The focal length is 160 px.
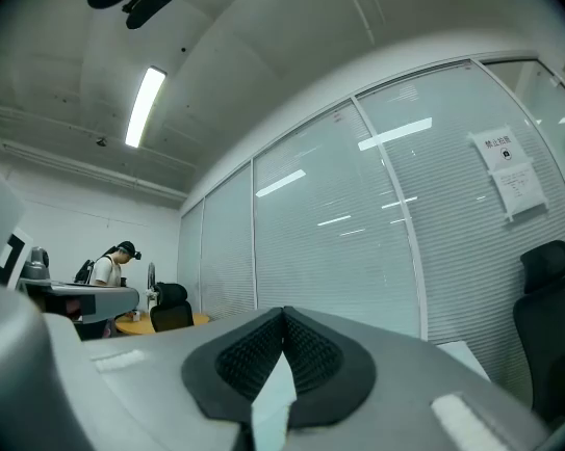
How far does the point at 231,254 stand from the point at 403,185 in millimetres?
1501

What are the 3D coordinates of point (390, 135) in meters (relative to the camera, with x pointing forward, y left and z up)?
(0.789, -0.666, 0.561)

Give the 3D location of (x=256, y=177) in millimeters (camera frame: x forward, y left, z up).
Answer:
(1519, 257, 480)

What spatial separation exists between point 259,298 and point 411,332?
3.365ft

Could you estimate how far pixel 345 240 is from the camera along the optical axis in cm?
85.9

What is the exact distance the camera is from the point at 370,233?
77.8 centimetres

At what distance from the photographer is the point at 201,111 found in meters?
2.09

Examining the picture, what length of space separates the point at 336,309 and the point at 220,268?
4.206 feet

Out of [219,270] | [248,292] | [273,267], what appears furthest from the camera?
[219,270]

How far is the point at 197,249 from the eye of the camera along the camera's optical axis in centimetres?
210.0

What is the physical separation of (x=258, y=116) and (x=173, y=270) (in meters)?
2.94

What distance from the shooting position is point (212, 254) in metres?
1.78

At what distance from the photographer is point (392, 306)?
62.6cm

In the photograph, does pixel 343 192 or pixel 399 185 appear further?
pixel 343 192

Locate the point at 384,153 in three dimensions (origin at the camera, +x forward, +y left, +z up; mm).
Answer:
(799, -605, 434)

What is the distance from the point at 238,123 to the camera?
6.884 feet

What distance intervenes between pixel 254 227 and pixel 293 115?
1.14 m

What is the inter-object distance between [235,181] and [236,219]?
1.636 ft

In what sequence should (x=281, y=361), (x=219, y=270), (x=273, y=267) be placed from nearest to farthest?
(x=281, y=361)
(x=273, y=267)
(x=219, y=270)

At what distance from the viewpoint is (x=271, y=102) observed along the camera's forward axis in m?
1.68

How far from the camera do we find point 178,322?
944 mm

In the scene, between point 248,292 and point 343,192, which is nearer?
point 343,192

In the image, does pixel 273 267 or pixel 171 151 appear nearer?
pixel 273 267
